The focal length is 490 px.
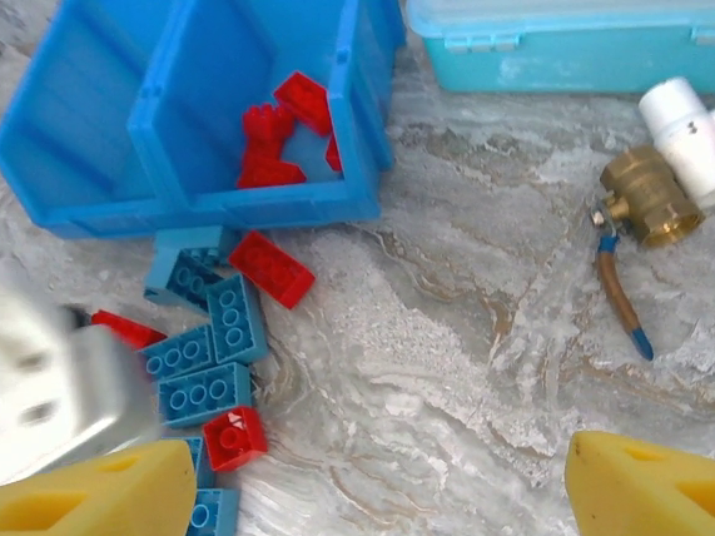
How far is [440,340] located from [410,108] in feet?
0.678

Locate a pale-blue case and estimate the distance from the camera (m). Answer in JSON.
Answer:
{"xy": [586, 23], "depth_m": 0.303}

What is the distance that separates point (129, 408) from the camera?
152 millimetres

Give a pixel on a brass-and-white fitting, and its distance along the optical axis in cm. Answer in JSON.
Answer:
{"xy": [668, 179], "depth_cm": 28.6}

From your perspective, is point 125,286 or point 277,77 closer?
point 125,286

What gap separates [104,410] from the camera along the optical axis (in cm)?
14.6

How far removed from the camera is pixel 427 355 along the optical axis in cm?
32.2

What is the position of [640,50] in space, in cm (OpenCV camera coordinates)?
(18.5, -14.2, 31.1)

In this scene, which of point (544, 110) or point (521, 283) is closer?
point (521, 283)

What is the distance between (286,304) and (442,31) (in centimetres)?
22.4

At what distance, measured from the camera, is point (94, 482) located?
73 millimetres

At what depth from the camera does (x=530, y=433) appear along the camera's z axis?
0.282m

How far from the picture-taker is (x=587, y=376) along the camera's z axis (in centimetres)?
28.5

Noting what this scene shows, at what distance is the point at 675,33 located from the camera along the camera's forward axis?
0.291 metres

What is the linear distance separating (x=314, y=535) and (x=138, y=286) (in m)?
0.261

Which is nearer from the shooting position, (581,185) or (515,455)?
(515,455)

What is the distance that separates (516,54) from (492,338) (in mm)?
201

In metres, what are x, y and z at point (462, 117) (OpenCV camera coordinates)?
(0.086, -0.123, 0.395)

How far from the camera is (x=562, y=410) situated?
28.2 centimetres
